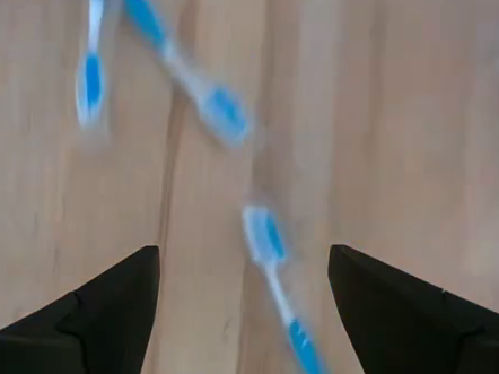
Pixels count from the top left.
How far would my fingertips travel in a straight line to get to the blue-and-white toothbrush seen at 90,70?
0.122 m

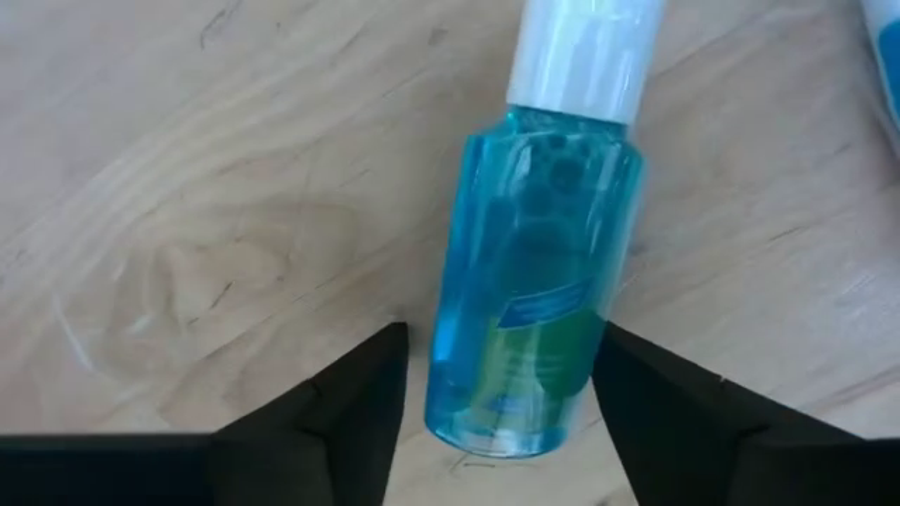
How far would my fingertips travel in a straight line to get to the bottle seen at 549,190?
0.050 m

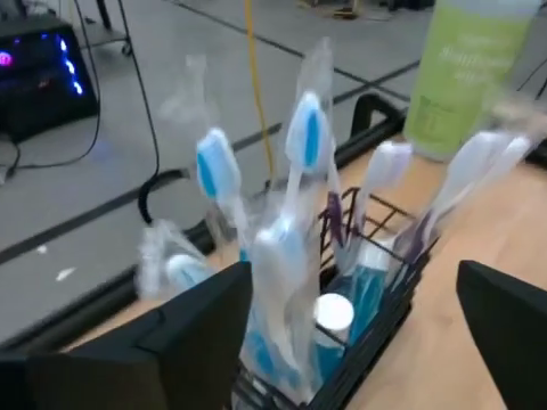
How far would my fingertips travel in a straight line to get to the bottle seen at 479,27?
0.365 m

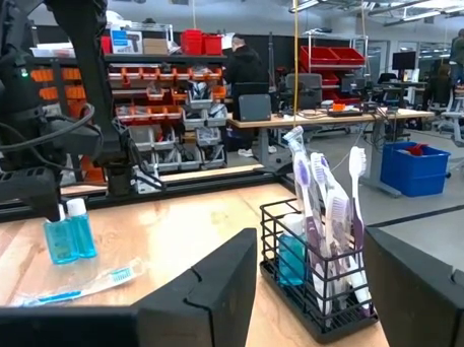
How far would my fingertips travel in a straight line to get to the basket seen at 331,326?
0.267 m

